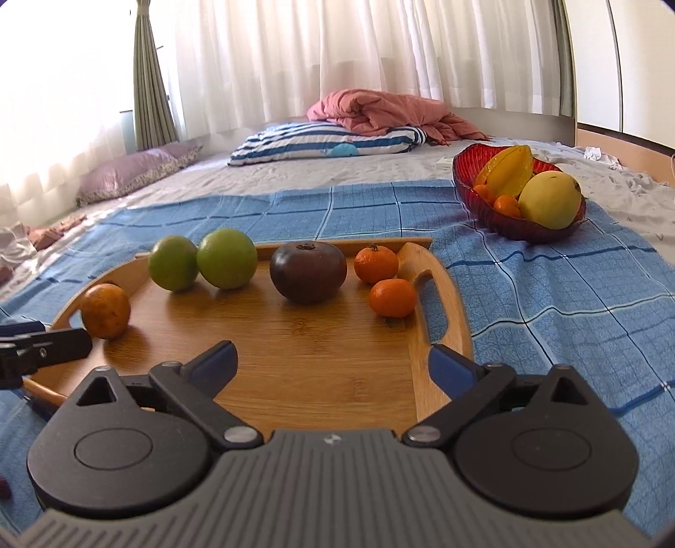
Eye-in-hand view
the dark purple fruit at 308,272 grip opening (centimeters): 6.4
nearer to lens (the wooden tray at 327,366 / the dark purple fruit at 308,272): wooden tray
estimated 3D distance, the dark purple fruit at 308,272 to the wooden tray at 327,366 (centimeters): 7.9
